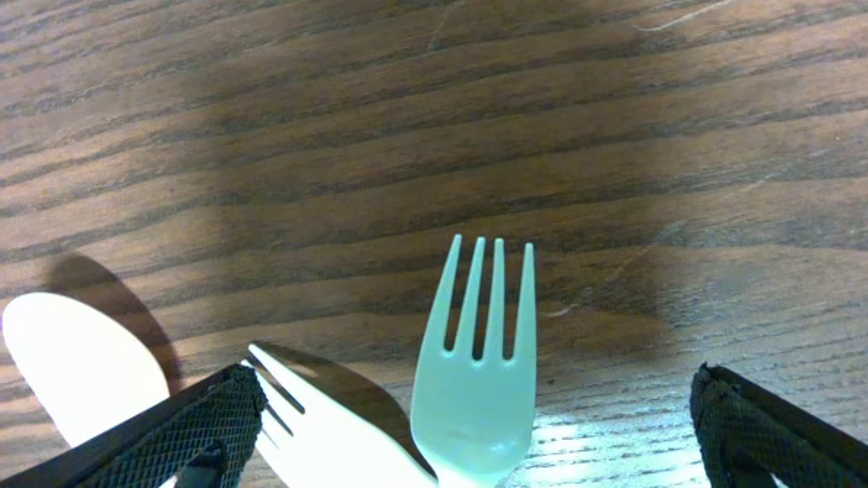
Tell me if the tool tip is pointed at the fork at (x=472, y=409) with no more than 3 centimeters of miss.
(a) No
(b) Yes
b
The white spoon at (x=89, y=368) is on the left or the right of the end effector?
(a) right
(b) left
b
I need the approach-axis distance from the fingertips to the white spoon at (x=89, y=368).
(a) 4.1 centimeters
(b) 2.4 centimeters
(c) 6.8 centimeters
b
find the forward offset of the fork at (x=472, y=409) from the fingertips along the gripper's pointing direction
0.9 centimeters
